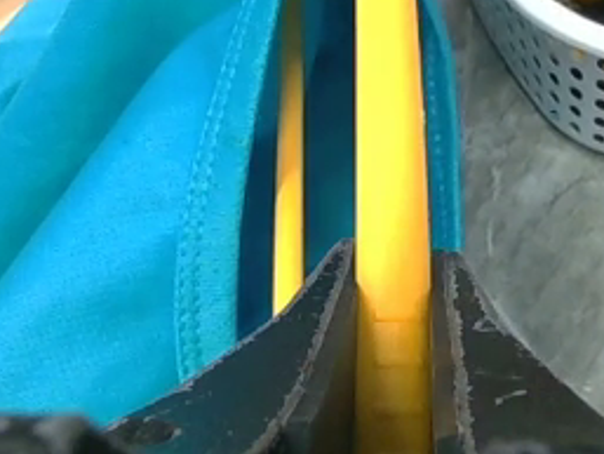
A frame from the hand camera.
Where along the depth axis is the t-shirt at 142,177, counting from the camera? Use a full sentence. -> The range from the camera to the t-shirt at 142,177 is 243 mm.
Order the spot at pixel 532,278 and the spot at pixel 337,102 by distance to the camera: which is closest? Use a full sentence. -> The nearer to the camera, of the spot at pixel 532,278 and the spot at pixel 337,102, is the spot at pixel 337,102.
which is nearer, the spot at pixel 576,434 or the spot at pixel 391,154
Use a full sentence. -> For the spot at pixel 576,434 versus the spot at pixel 391,154, closer to the camera is the spot at pixel 576,434.
